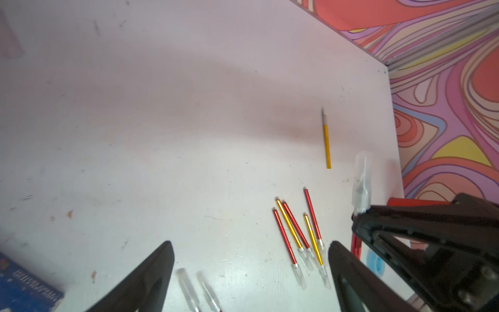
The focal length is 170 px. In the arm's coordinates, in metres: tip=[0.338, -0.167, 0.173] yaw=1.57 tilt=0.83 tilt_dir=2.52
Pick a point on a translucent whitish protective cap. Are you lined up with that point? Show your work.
Translucent whitish protective cap: at (297, 270)
Where the gripper would land, going straight down: (185, 214)
Error right in the image ~ 0.190 m
Error up in the image ~ -0.102 m
Image right, in the arm's axes = (cos(yaw), sin(yaw)) = (cos(1.57), sin(1.57)) = (0.001, 1.000)
Image up, in the arm's axes = (-sin(yaw), cos(yaw)) = (-1.000, 0.001)
Move = error right * image right + error up * image up = 0.190 * (0.001, 1.000) + (-0.102) * (-1.000, 0.001) = (0.102, 0.190) m
New position = tip + move = (0.338, -0.167) + (0.102, 0.190) = (0.440, 0.023) m
Distance to move = sqrt(0.102**2 + 0.190**2) = 0.216 m
Lined up (within 0.02 m)? 0.216 >= 0.02, so no
